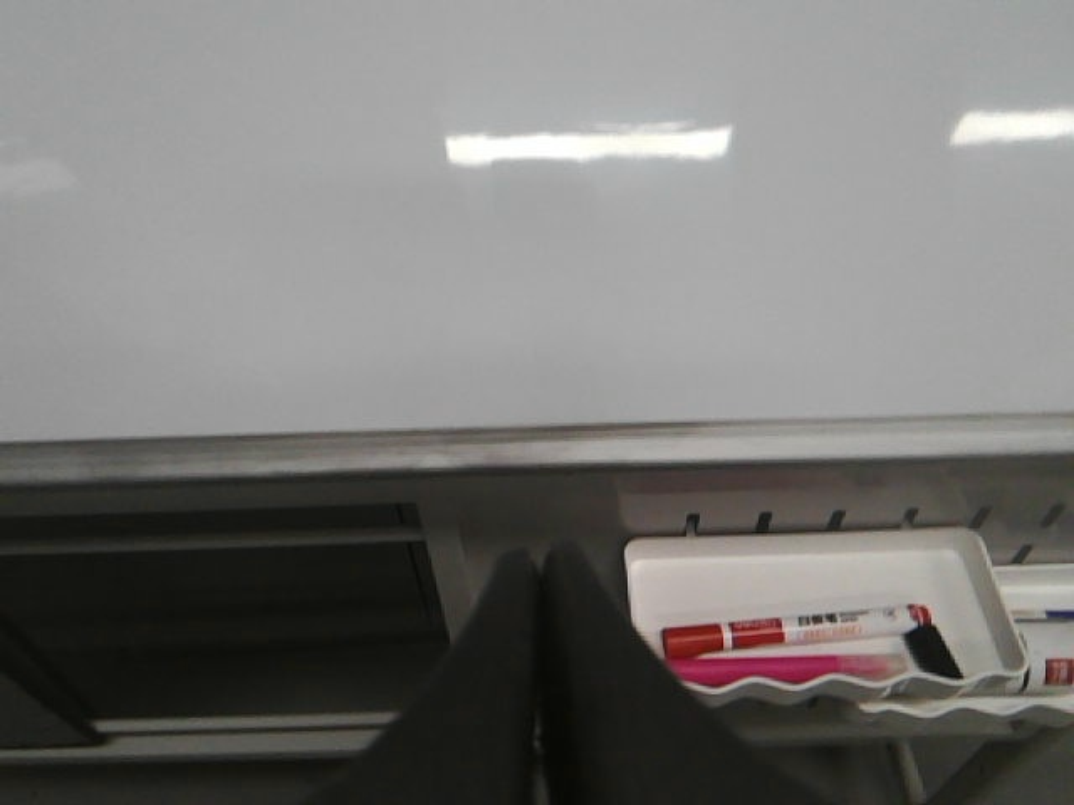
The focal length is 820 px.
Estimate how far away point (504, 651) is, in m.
0.085
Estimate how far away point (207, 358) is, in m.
0.339
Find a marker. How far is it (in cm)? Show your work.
Position in the image: (683, 641)
Edge pixels: (663, 644), (931, 618)
Apparent size = sqrt((931 - 663)^2 + (644 - 618)^2) = 269 px
Real size ≈ 14.3 cm
Depth = focal length * real size / apparent size = 820 * 14.3 / 269 = 43.6 cm
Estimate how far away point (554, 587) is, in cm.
9.8
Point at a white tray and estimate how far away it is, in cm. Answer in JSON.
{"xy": [683, 579], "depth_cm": 46.4}
